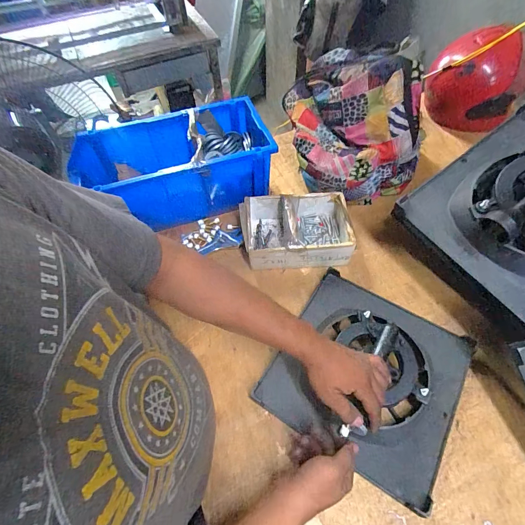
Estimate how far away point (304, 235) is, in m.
0.66
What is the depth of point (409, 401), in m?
0.49
